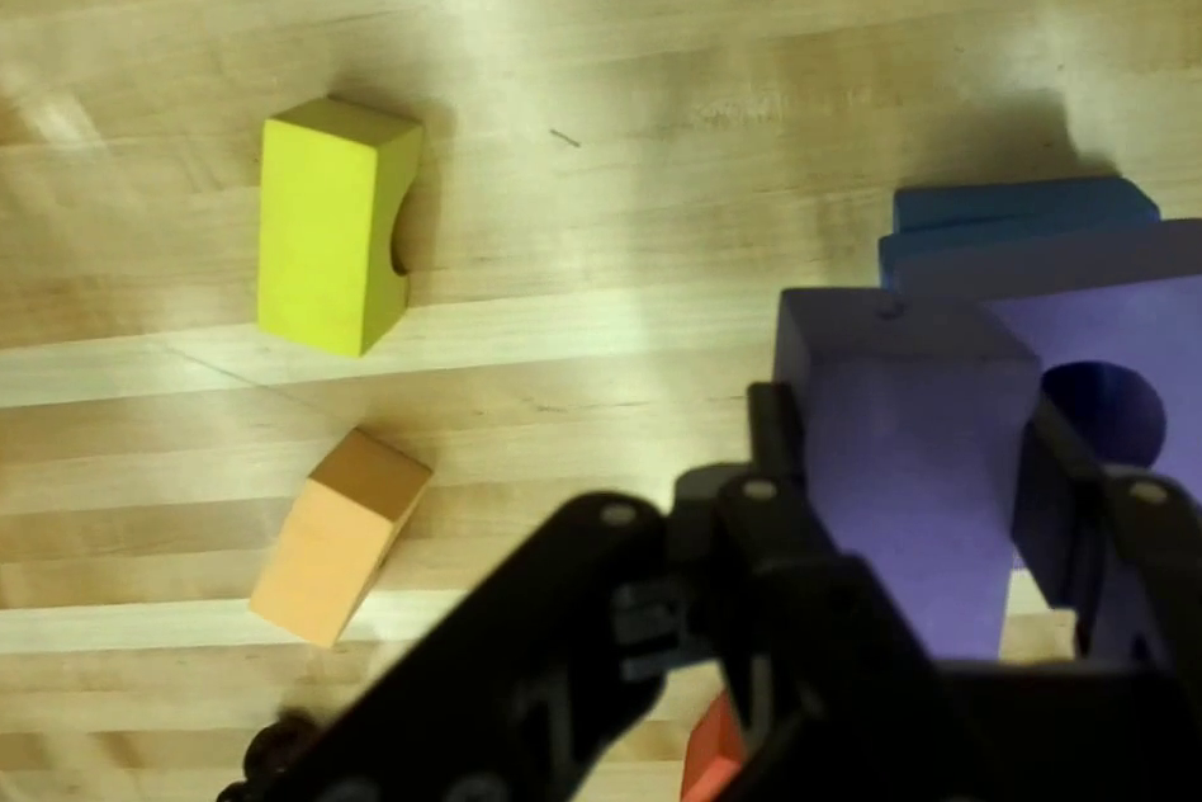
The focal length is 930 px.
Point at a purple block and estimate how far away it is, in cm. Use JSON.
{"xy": [916, 484], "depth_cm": 15.4}
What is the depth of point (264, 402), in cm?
37.5
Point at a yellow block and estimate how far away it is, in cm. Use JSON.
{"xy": [318, 230], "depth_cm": 29.7}
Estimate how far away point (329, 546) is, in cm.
35.5
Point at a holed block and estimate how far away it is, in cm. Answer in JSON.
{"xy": [1201, 358], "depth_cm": 20.2}
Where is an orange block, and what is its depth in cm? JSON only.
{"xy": [326, 550], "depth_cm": 35.6}
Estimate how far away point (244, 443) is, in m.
0.385
